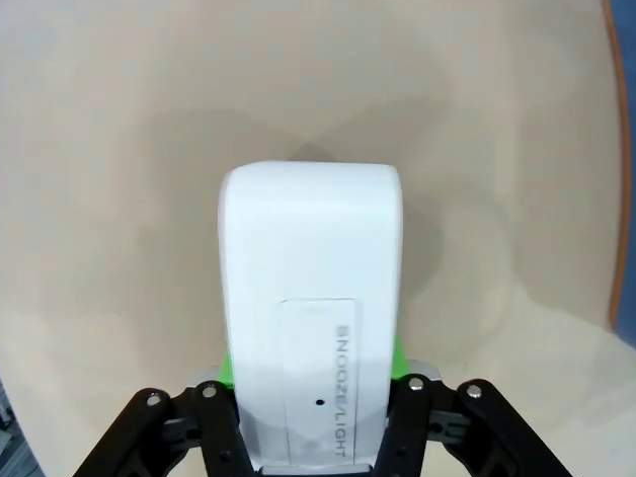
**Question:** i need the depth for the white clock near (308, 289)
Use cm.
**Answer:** 9.3 centimeters

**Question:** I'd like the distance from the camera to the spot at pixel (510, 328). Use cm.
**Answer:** 18.9 centimeters

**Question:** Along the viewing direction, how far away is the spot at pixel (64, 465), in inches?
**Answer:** 7.4 inches

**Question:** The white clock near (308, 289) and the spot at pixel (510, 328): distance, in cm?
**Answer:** 15.5 centimeters

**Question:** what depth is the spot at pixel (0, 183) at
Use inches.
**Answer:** 5.9 inches

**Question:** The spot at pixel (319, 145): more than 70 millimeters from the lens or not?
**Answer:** Yes

